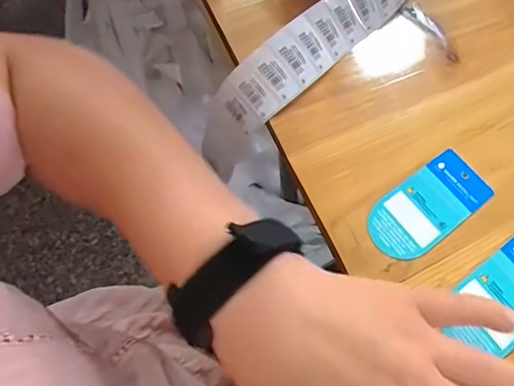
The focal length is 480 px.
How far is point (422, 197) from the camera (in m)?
0.334
